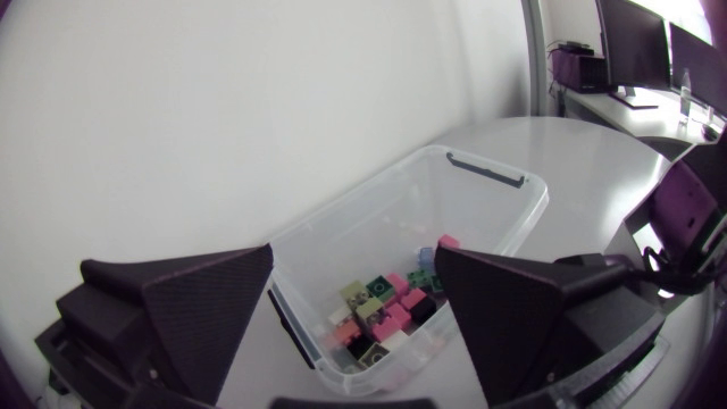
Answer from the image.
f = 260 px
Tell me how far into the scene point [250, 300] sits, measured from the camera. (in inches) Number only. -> 3.4
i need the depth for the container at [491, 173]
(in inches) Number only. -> 11.4
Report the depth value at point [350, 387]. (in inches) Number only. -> 4.9
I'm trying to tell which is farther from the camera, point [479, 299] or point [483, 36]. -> point [483, 36]
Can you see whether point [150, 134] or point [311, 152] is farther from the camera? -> point [311, 152]
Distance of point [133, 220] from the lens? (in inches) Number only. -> 14.9
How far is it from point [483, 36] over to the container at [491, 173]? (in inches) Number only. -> 33.2
